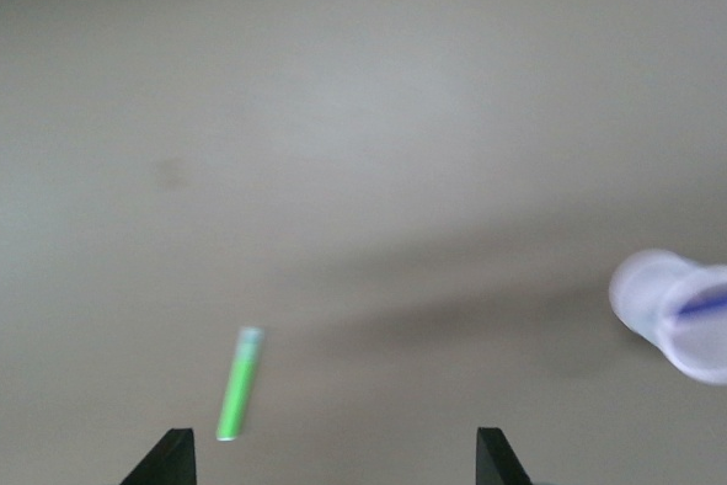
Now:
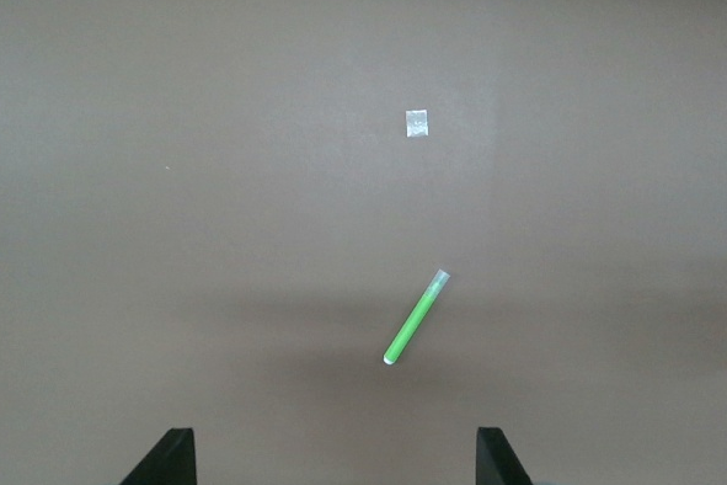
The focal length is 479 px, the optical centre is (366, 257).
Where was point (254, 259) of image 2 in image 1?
[61, 363]
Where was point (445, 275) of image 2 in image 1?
[256, 332]
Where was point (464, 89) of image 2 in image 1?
[211, 124]
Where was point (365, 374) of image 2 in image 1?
[214, 454]
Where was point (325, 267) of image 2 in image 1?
[134, 354]
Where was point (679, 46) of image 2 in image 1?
[439, 3]
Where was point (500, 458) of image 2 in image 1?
on the gripper
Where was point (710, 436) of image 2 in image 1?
[611, 437]
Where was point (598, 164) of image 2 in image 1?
[388, 167]
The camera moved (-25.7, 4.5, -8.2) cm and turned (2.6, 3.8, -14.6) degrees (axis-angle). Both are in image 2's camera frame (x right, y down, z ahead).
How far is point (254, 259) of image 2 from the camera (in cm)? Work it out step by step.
In image 1: (61, 363)
Lens distortion: small
Without the rotation = (61, 363) rotated by (-2.6, -3.8, 14.6) degrees = (-9, 302)
Shift in x = -9 - 254 = -263 px
Pixels from centre = -9 - 366 = -375 px
Depth = (focal length * move right - pixels from centre * move ahead) / shift = (479 * (-25.7) - (-375) * (-8.2)) / (-263) = (-12310.3 - 3075) / (-263) = -15385.3 / (-263) = 58.5 cm
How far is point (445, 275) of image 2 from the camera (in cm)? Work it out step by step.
In image 1: (256, 332)
Lens distortion: small
Without the rotation = (256, 332) rotated by (-2.6, -3.8, 14.6) degrees = (203, 321)
Shift in x = 203 - 445 = -242 px
Pixels from centre = 203 - 366 = -163 px
Depth = (focal length * move right - pixels from centre * move ahead) / shift = (479 * (-25.7) - (-163) * (-8.2)) / (-242) = (-12310.3 - 1336.6) / (-242) = -13646.9 / (-242) = 56.4 cm
